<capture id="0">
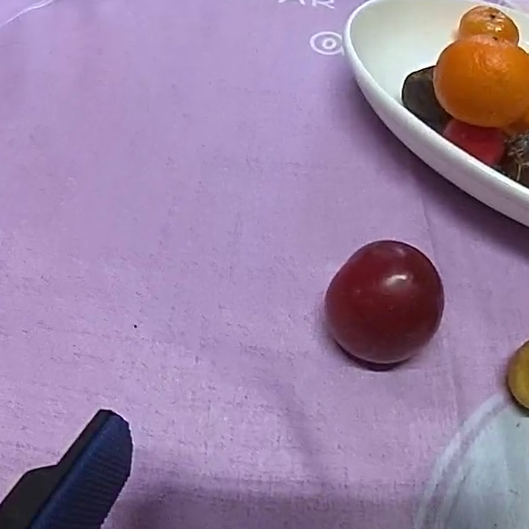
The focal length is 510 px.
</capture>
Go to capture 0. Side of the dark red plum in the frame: right.
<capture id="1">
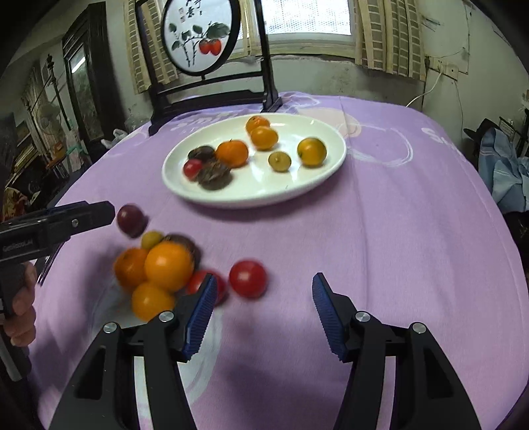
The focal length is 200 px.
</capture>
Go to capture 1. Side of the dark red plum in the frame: left.
